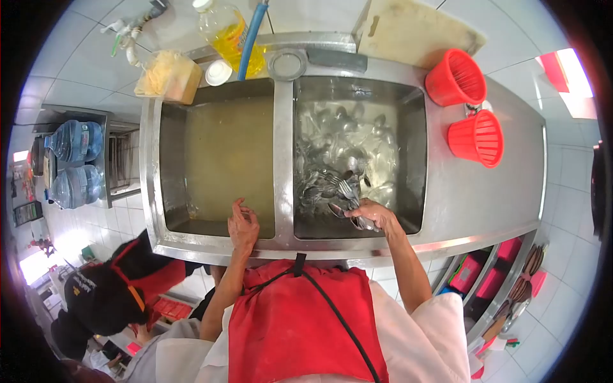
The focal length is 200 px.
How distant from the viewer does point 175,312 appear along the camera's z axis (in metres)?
1.156

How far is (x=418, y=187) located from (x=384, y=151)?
199 millimetres

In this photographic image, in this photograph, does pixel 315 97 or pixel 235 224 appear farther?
pixel 315 97

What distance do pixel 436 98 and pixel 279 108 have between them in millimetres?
464

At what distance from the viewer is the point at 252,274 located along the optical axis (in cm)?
49.7

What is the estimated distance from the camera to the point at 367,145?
0.695 meters

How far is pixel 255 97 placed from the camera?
62.2cm

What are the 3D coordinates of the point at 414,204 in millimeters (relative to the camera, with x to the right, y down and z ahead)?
(366, 46, 597)

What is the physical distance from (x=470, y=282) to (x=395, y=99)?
65.47 inches

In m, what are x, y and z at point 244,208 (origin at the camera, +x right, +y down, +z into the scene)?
(-0.183, 0.051, 0.554)

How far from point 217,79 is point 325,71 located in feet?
1.013

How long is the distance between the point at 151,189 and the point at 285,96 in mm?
526

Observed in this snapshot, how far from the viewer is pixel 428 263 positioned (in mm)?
1460

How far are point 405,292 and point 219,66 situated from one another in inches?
30.16

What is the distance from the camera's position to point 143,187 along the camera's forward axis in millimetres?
491

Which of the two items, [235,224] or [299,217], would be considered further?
[299,217]

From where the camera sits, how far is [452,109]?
1.551 ft

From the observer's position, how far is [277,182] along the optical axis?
1.685ft

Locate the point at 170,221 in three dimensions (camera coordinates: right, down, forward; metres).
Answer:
(-0.475, 0.104, 0.558)

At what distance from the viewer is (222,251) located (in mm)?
535
